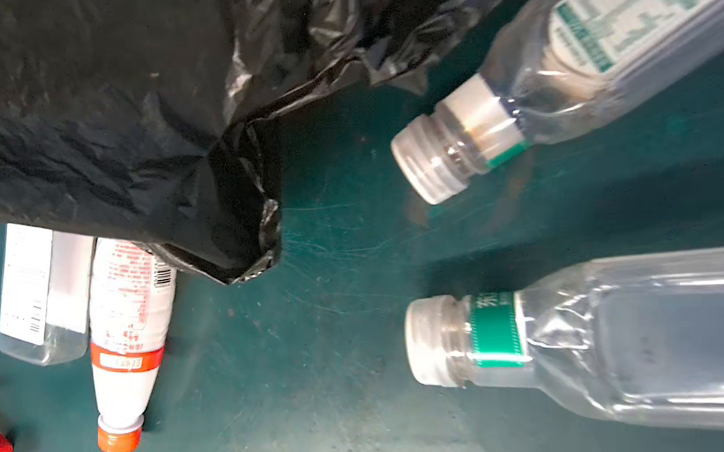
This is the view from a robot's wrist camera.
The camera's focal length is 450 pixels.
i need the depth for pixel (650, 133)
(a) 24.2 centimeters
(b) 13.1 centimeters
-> a
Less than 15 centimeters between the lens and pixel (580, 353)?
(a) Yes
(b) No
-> b
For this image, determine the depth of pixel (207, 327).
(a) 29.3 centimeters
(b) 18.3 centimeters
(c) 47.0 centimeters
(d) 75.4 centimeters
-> a
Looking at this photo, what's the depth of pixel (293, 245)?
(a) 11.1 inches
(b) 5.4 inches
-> a
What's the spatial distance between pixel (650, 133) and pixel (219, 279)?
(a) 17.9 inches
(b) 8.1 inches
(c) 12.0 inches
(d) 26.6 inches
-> b
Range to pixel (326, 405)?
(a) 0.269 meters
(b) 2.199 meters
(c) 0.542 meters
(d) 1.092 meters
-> a
